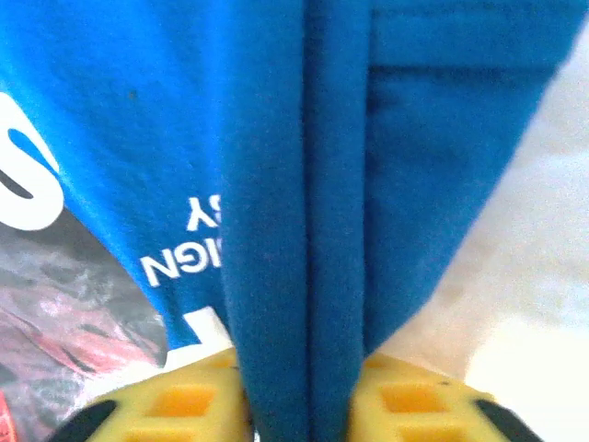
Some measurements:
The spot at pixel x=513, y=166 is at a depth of 7 cm.
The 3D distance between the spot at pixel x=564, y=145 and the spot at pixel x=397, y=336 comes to 5 cm.
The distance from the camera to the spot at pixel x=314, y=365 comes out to 6 cm.
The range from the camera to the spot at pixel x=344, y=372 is 6 cm.
